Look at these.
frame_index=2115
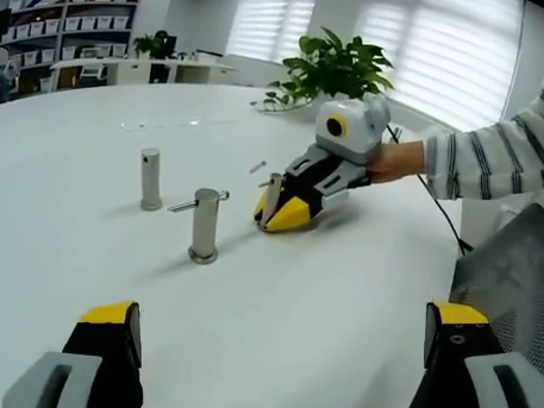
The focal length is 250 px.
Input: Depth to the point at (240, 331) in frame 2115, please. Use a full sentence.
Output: The range from the camera to the point at (240, 331) in frame 2115 is 0.5 ft.
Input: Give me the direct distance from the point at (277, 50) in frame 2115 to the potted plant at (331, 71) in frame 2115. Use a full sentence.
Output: Between the point at (277, 50) in frame 2115 and the potted plant at (331, 71) in frame 2115, the distance is 9.0 ft.
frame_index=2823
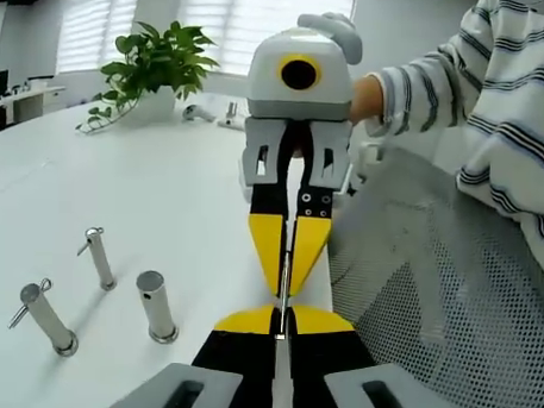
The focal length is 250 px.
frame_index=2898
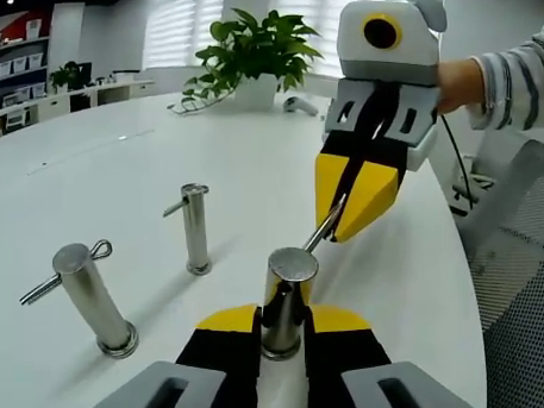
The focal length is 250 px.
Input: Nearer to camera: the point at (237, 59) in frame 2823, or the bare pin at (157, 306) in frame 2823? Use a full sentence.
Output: Looking at the point at (237, 59) in frame 2823 and the bare pin at (157, 306) in frame 2823, what sits nearer the lens is the bare pin at (157, 306) in frame 2823.
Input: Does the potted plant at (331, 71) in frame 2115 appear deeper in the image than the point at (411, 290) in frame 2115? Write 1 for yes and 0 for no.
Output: 1
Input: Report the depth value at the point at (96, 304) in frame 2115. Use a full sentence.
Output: Along the camera's viewing axis, the point at (96, 304) in frame 2115 is 0.5 ft out.
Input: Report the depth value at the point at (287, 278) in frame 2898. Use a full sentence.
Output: The photo places the point at (287, 278) in frame 2898 at a depth of 0.3 ft.
